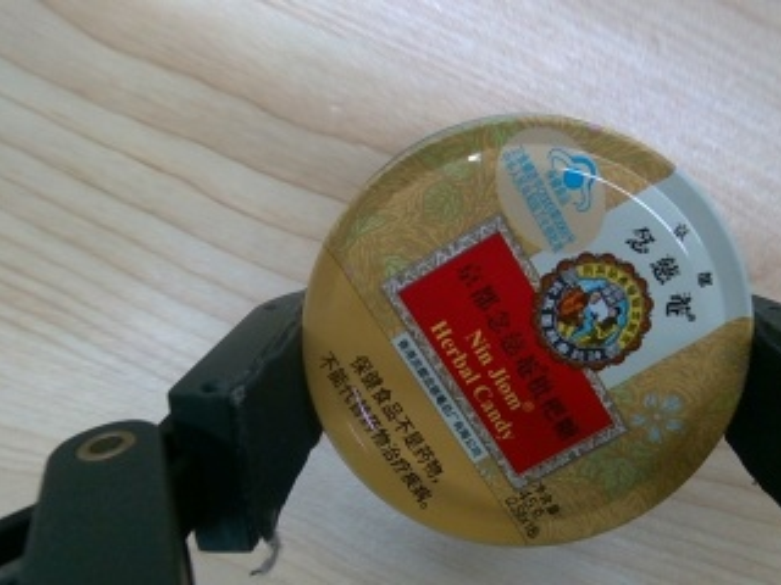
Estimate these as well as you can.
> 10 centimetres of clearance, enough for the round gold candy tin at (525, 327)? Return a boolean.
True
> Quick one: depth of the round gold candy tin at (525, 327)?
Approx. 3 inches.
